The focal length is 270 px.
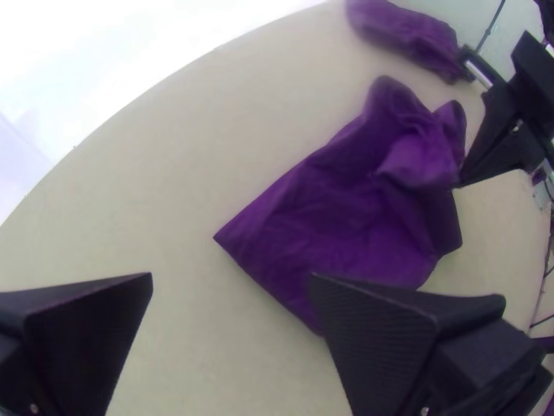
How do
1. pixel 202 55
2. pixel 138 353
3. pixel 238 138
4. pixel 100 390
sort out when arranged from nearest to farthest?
pixel 100 390, pixel 138 353, pixel 238 138, pixel 202 55

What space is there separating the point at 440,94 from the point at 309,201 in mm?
412

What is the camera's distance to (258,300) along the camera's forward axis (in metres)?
0.256

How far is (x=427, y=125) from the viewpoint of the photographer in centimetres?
26.3

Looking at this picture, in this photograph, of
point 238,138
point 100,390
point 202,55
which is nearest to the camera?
point 100,390

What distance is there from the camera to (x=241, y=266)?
0.242 meters

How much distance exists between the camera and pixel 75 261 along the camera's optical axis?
243 mm

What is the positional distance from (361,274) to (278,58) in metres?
0.354

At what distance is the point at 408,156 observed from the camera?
0.783 ft

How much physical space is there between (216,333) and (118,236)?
15.5 centimetres

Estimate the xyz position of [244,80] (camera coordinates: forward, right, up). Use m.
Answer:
(0.365, -0.043, 0.192)

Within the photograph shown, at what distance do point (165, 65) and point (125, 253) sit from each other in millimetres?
402

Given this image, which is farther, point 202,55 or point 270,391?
point 202,55

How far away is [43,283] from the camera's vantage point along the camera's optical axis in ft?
0.737

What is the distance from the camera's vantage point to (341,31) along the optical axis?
454 mm

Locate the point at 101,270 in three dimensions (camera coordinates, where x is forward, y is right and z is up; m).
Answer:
(0.244, -0.194, -0.071)

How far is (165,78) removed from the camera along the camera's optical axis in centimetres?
35.7

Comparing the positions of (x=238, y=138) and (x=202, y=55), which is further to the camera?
(x=202, y=55)

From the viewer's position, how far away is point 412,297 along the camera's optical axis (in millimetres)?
63

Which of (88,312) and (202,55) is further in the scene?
(202,55)

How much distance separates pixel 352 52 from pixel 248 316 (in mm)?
472

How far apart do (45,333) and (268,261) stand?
202mm

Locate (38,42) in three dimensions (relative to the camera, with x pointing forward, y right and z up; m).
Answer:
(0.216, -0.343, 0.262)
